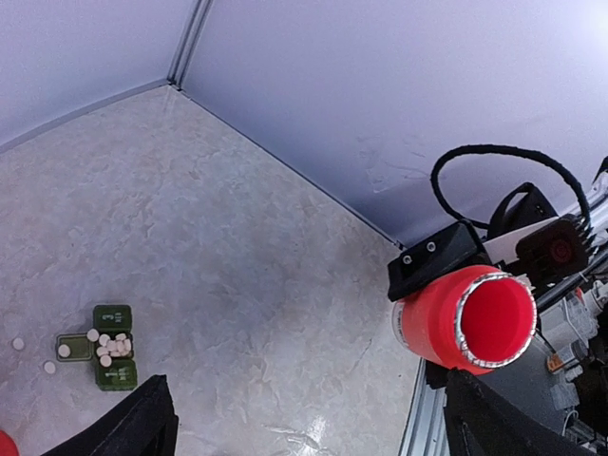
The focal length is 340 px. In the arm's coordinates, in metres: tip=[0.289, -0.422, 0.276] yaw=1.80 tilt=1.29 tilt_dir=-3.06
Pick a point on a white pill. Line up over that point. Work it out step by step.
White pill: at (93, 334)
Going straight down, the gripper lands: below the image
Offset right in the image: about -0.114 m
Offset up in the image: about 0.093 m
Image right, in the arm's axes = (cos(yaw), sin(yaw)) = (cos(1.80), sin(1.80)) = (-0.227, 0.974)
Image up, in the arm's axes = (-sin(yaw), cos(yaw)) = (-0.974, -0.227)
Move = offset right * image right + offset up * image up = -0.114 * (-0.227, 0.974) + 0.093 * (-0.974, -0.227) = (-0.065, -0.132) m
New position = tip + move = (0.289, -0.422) + (-0.065, -0.132) = (0.224, -0.554) m
Distance to move = sqrt((-0.065)^2 + (-0.132)^2) = 0.147 m
Lined up before moving (within 0.02 m)? 0.147 >= 0.02, so no
